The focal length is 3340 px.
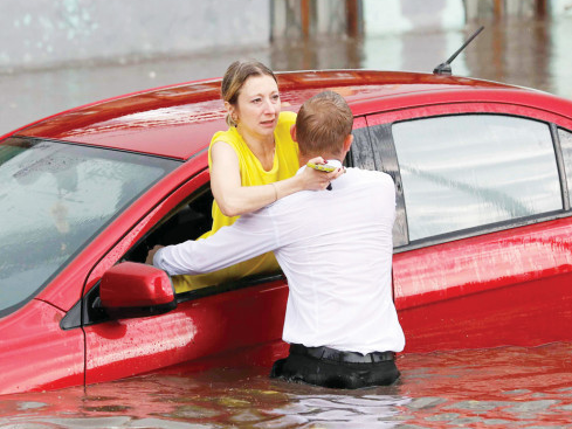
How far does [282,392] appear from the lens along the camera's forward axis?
10.5 m

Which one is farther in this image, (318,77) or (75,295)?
(318,77)

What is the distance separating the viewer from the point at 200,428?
393 inches

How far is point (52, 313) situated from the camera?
970 centimetres

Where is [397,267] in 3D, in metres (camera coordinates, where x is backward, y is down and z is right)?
(-10.88, 0.17, 0.36)

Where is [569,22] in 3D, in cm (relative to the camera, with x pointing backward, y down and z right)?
(-4643, -266, 392)

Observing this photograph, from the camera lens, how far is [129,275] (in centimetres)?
955

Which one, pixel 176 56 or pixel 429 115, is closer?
pixel 429 115

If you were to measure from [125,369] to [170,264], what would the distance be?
1.48 feet

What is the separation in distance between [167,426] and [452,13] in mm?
36396

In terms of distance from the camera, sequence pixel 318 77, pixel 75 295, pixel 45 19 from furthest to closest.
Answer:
pixel 45 19 → pixel 318 77 → pixel 75 295

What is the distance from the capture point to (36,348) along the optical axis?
31.5 feet

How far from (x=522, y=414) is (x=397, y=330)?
515 mm

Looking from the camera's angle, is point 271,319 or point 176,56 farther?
point 176,56

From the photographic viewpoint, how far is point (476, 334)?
36.5ft

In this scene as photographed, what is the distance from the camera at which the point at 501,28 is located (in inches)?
1791

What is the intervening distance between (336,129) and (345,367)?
2.48 ft

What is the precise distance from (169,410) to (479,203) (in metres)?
1.64

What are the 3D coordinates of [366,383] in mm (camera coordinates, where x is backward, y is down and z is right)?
(-10502, 533, 253)

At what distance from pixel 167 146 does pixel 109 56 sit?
1199 inches

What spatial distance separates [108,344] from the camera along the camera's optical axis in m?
9.84

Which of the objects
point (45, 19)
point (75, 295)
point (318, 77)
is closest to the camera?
point (75, 295)

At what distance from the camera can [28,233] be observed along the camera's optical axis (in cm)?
1044
